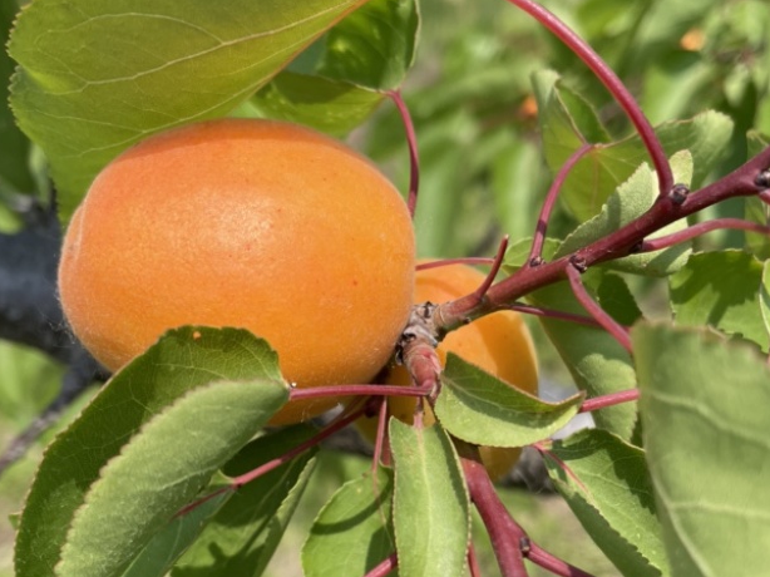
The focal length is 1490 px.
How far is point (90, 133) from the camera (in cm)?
22.4
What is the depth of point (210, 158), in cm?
21.7
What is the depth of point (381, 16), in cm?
26.5
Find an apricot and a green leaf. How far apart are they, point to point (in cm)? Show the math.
Apricot: at (245, 251), depth ~ 21.0 cm
Green leaf: at (192, 23), depth ~ 20.3 cm
Offset in the image plane ~ 3.1 cm
Depth offset = 21.0 - 20.3 = 0.7 cm
Straight-line distance = sqrt(offset in the image plane**2 + depth offset**2) = sqrt(3.1**2 + 0.7**2) = 3.2 cm
